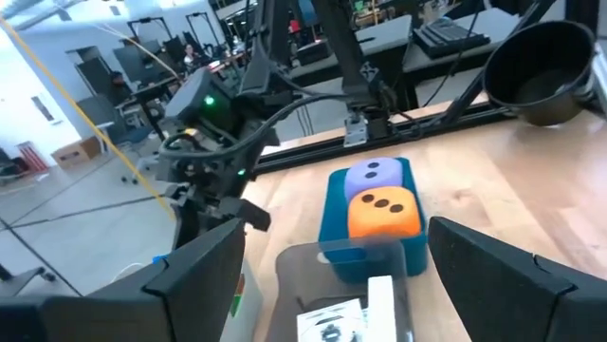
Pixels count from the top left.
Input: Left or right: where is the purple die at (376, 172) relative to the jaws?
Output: Confirmed: right.
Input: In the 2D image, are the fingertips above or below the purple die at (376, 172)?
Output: In the 2D image, the fingertips are below the purple die at (376, 172).
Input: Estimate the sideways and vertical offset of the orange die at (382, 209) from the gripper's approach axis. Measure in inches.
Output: It's 3.0 inches right and 4.1 inches down.
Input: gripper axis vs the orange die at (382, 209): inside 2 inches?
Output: no
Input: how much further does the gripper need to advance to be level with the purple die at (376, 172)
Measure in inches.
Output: The purple die at (376, 172): 12.1 inches.
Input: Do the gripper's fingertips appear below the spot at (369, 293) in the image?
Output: No.
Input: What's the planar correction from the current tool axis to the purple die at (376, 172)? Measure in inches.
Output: Go 3.4 inches right and 3.5 inches down.
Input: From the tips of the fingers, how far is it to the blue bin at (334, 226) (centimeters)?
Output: Something like 27.8 centimeters.
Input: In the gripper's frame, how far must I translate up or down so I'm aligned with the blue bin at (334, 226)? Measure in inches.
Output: It's 5.4 inches down in the gripper's frame.
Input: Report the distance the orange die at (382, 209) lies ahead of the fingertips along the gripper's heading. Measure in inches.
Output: Close to 8.8 inches.
